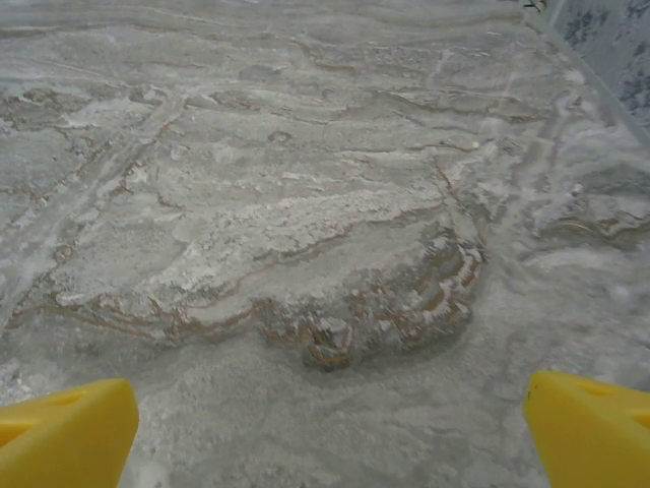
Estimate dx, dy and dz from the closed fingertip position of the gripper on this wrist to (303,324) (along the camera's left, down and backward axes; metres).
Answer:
(0.011, 0.000, -0.082)

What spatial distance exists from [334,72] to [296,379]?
23.1cm

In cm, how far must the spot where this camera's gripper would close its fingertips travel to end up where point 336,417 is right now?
6.7

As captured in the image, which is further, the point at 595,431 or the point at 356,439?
the point at 356,439

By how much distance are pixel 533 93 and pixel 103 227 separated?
0.979 ft

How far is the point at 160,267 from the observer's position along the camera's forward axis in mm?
192

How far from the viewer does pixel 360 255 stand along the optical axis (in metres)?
0.198

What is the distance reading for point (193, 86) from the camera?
0.285m

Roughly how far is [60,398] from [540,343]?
17.5 cm

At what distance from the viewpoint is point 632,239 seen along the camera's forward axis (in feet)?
0.681

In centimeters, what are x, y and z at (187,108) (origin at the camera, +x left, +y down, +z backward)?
(9.5, -9.3, -26.9)

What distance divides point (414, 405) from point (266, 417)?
0.191 ft

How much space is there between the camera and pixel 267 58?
30.9 centimetres

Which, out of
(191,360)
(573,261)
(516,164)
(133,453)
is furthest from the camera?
(516,164)

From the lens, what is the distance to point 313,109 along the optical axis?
270 millimetres

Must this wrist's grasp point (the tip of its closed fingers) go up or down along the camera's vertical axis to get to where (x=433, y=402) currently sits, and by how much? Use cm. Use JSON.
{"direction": "down", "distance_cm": 2.7}

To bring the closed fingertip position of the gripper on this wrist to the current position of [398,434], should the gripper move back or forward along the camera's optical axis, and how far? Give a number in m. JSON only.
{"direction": "forward", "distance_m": 0.056}

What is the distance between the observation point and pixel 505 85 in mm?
292

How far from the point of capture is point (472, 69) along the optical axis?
30.5 cm

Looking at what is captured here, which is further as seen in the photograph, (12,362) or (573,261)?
(573,261)

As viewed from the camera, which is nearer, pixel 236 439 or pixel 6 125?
pixel 236 439

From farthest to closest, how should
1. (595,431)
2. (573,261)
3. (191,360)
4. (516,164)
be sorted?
(516,164) > (573,261) > (191,360) > (595,431)

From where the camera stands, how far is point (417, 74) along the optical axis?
299 mm

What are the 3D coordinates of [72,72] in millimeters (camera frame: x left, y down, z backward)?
(190, -128, -293)

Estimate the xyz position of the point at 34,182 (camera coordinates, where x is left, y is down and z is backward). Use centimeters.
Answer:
(16.8, -3.6, -22.5)

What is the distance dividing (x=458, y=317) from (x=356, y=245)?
6.0 centimetres

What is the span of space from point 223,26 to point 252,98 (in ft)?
0.369
